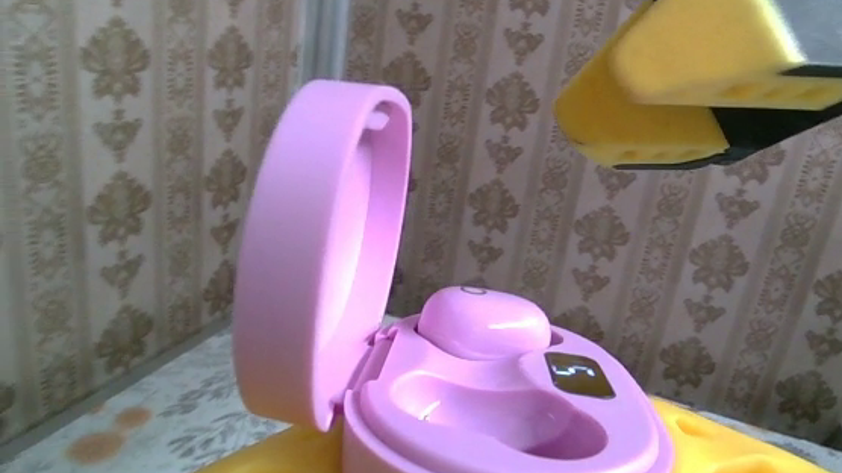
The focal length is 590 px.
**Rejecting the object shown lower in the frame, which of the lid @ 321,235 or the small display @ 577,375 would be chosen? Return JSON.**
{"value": "the lid"}

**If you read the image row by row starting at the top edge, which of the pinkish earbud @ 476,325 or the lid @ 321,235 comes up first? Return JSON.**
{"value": "the lid"}

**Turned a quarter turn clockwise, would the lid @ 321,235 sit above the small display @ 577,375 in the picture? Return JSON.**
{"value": "yes"}

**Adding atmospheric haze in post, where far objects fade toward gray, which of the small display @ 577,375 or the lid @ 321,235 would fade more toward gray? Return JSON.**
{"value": "the small display"}

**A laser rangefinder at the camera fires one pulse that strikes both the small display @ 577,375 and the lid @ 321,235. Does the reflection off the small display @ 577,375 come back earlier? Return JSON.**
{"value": "no"}

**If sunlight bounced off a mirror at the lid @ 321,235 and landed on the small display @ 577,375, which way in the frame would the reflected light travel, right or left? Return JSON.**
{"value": "right"}

